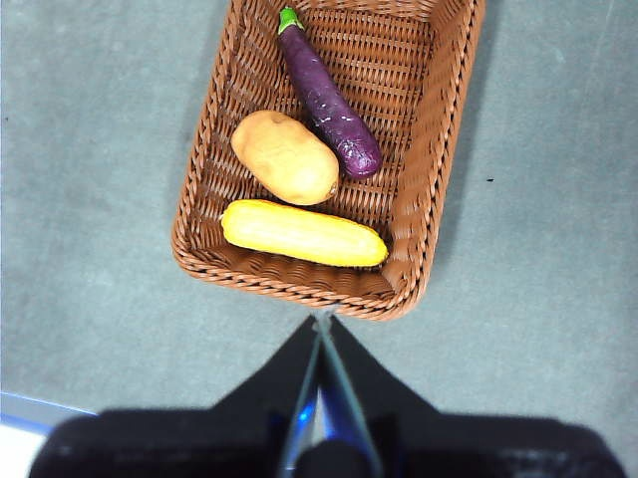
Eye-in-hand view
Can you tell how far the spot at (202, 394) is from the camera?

38.3 centimetres

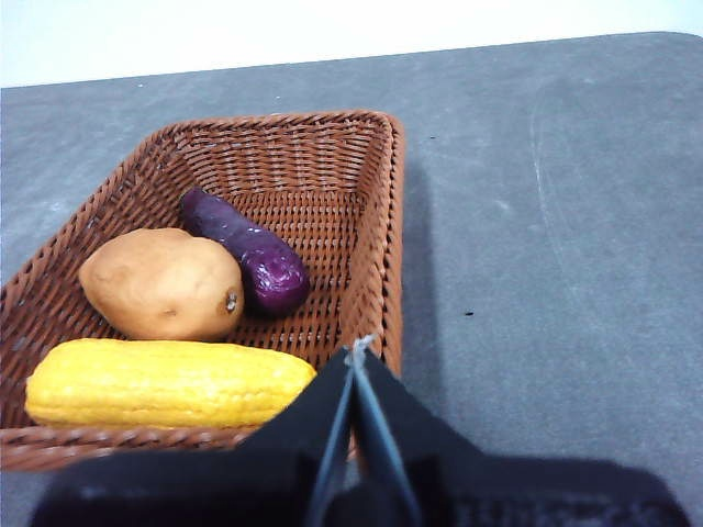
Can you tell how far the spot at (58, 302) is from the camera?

25.9 centimetres

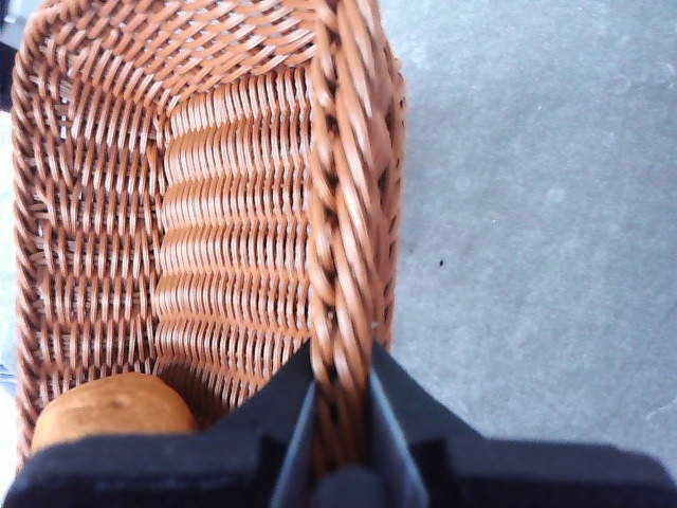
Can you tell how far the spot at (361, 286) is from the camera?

9.9 centimetres

